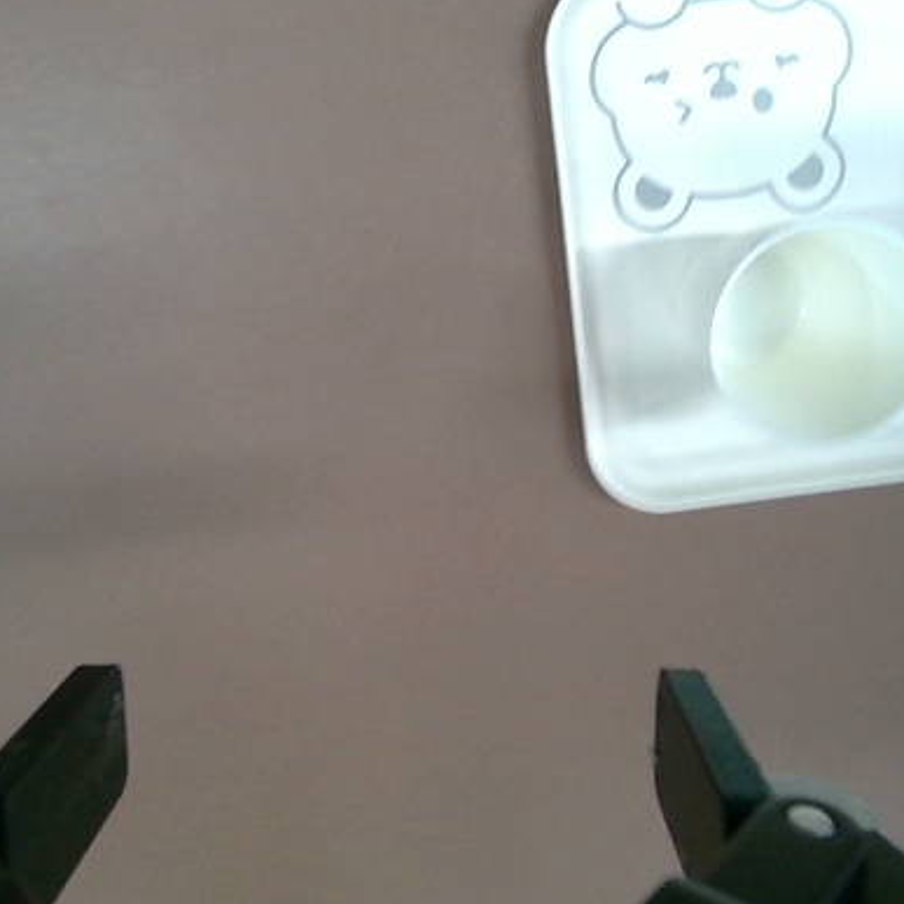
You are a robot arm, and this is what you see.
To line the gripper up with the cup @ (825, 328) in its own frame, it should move 17 cm right and 6 cm up.
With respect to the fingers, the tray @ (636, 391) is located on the right.
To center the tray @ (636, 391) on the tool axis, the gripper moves 9 cm right and 4 cm up.
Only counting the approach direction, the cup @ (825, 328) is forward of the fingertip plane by 22 cm.
